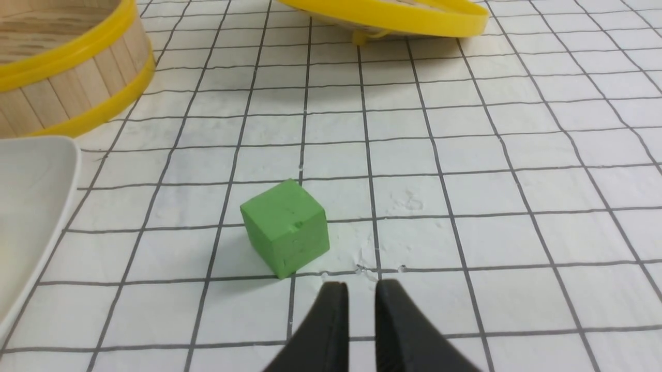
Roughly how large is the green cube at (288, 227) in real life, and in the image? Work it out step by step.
Real size ≈ 4.7 cm
Edges: (265, 191), (310, 261)
Size in pixels = √((310 - 265)² + (261 - 191)²) = 83 px
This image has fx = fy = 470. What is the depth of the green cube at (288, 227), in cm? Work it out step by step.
Distance = focal length × real size / size in pixels = 470 × 4.7 / 83 = 26.6 cm
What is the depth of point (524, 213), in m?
0.289
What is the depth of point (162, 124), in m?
0.374
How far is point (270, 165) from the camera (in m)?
0.334
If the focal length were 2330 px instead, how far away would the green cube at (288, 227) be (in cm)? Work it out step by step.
Distance = focal length × real size / size in pixels = 2330 × 4.7 / 83 = 131.9 cm
